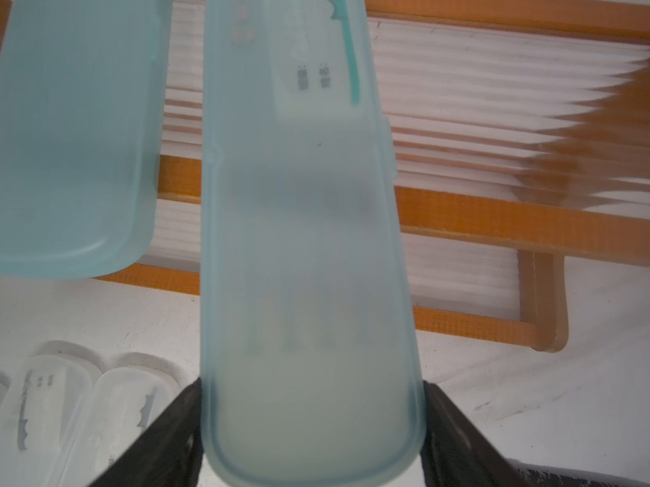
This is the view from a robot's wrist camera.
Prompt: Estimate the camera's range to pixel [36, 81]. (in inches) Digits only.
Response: 4.7

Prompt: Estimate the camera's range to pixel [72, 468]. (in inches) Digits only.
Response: 9.1

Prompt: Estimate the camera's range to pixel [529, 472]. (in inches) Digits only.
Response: 9.6

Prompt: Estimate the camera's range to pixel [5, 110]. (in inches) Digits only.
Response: 4.5

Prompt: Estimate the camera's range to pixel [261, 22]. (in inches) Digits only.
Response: 4.7

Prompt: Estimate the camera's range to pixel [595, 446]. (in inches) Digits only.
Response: 10.1

